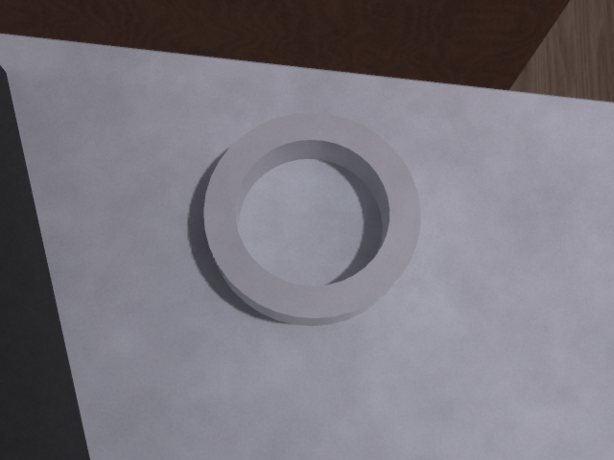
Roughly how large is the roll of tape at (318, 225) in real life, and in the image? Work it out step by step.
True span: about 10.7 cm
Edge pixels: (235, 142), (387, 293)
Span in the image = sqrt((387 - 235)^2 + (293 - 142)^2) = 214 px
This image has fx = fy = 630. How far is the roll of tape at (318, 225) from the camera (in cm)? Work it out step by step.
Depth = focal length * true span / span in the image = 630 * 10.7 / 214 = 31.5 cm
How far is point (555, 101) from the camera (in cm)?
36.1
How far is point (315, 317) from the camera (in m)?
0.294
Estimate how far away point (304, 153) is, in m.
0.337
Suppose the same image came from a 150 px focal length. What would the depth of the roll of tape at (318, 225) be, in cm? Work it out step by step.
Depth = focal length * true span / span in the image = 150 * 10.7 / 214 = 7.5 cm
